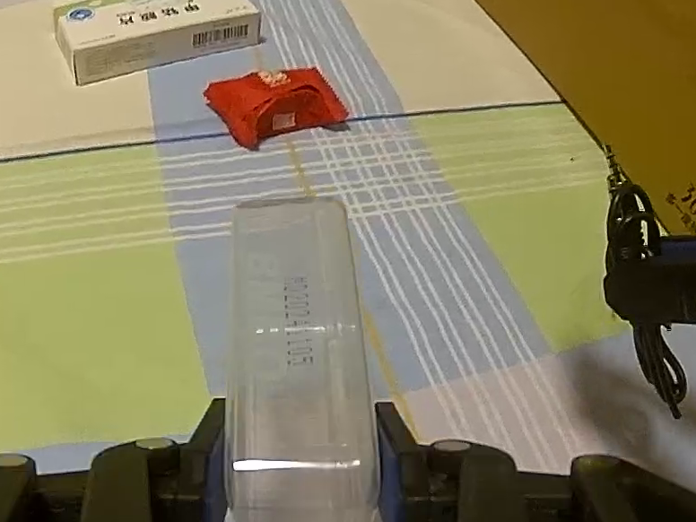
In actual dimensions, is the white box at (182, 16) or the red packet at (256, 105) shorter in length?
The red packet
Toward the red packet, does the white box at (182, 16) need to move up or down in the image?
Down
To place the white box at (182, 16) at the horizontal centre of the image, should we move it left or right?
Right
